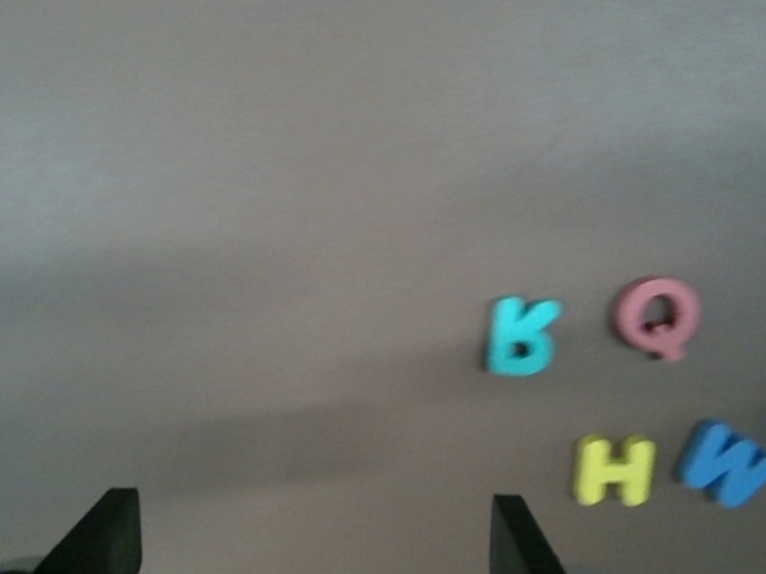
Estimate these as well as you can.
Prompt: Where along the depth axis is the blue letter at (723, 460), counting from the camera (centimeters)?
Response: 26.6 cm.

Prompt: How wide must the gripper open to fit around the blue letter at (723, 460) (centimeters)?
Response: 3.7 cm.

